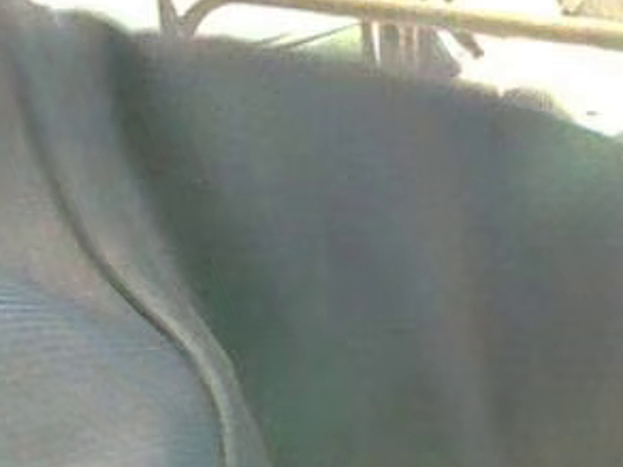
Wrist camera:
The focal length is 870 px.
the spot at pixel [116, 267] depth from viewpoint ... 10.4 centimetres
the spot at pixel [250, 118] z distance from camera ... 12.6 centimetres
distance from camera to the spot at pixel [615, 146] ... 13.0 centimetres
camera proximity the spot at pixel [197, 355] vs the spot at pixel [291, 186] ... the spot at pixel [197, 355]
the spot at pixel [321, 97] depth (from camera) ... 12.9 centimetres
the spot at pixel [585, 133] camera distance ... 13.0 centimetres
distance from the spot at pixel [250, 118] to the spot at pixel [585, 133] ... 5.0 centimetres
